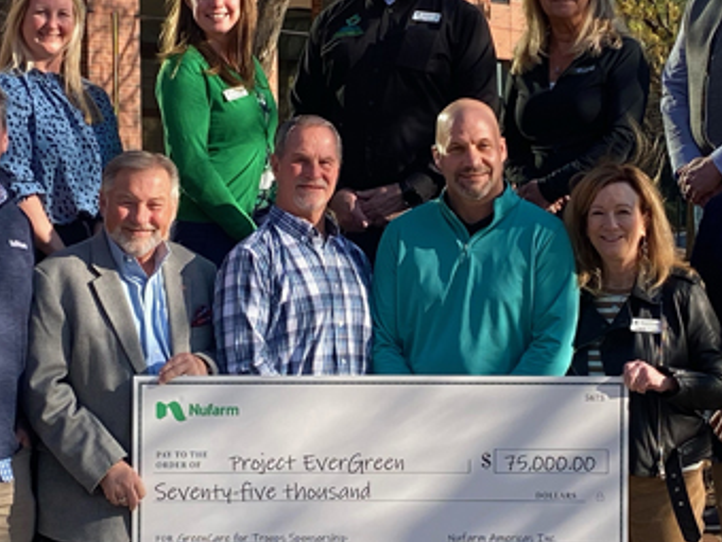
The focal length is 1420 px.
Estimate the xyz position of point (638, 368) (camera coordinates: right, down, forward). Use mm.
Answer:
(839, 296, 4367)

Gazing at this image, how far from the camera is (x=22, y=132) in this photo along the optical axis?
4.67 metres

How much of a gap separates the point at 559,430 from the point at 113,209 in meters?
1.52

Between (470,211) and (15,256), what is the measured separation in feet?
4.70

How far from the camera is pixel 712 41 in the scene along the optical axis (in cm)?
519

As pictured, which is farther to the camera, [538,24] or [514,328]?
[538,24]

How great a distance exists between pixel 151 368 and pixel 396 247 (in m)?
0.87

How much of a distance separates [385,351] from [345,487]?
446mm

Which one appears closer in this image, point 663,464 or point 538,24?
point 663,464

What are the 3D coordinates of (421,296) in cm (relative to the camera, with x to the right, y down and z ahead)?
(19, 8, 448)

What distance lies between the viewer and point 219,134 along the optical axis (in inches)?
200

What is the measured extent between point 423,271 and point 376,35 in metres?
1.21

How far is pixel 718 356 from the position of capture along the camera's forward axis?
4465 millimetres

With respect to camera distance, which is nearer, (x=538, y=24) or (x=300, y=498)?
(x=300, y=498)

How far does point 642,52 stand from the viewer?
5380 millimetres

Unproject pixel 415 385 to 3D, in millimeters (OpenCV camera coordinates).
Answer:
(164, 350, 4350)

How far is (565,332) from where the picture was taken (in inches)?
175

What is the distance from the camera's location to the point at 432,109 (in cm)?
529

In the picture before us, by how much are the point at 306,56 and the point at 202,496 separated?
1929mm

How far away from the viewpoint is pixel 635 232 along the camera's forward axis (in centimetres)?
451

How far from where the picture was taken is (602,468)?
4428 mm
